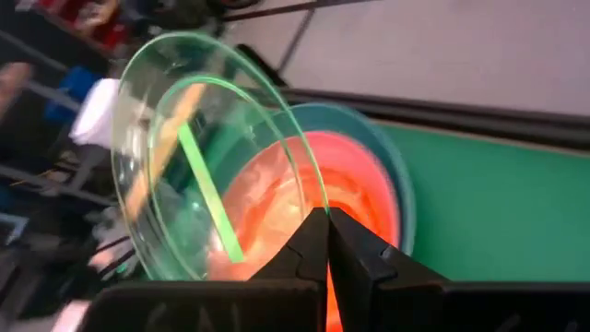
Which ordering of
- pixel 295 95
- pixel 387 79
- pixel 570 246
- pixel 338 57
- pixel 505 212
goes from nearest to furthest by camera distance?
pixel 570 246, pixel 505 212, pixel 295 95, pixel 387 79, pixel 338 57

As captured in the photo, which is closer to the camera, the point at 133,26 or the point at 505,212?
the point at 505,212

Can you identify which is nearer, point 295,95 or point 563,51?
point 295,95

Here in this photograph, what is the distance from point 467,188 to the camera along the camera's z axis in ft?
0.796

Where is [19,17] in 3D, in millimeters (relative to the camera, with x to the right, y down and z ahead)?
(-2309, -1268, 2499)

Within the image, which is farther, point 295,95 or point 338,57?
point 338,57

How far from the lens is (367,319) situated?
64mm

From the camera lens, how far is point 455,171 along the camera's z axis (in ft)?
0.830

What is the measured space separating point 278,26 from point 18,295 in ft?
7.083

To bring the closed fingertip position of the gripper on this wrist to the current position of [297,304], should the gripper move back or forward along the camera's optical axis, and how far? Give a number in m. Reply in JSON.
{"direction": "back", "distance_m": 0.073}

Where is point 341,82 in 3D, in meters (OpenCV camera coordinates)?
(0.243, -0.453, 1.582)

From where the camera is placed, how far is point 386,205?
0.228 m

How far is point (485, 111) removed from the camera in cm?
24.2

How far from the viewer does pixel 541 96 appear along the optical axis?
1.014 m

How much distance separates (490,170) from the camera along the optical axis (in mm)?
239

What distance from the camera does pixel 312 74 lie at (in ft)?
5.737

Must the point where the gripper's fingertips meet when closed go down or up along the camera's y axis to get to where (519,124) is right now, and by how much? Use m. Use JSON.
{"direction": "up", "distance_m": 0.052}

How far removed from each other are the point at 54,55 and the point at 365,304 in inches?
138.97

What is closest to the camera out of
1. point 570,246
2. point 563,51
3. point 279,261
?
point 279,261

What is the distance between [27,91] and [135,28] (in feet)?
3.224

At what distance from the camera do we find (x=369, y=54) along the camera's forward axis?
154.4 centimetres

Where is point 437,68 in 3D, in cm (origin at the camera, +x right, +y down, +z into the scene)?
(61.2, -43.0, 128.6)

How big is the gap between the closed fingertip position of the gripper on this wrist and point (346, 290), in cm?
3.3

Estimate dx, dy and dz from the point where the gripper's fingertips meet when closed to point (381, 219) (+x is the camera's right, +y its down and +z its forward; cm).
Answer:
(5.5, 2.1, 11.9)

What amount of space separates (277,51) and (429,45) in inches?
40.41

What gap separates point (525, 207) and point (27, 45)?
11.660ft

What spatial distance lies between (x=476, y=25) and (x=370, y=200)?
1392 millimetres
